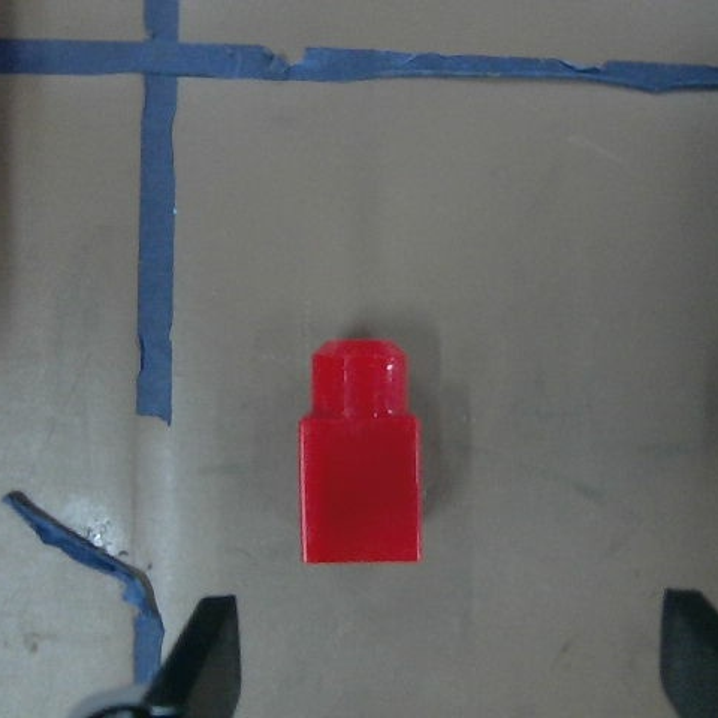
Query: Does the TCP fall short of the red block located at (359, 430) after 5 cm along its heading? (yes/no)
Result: no
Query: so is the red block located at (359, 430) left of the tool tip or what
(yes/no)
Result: yes
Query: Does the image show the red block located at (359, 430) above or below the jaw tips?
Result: above
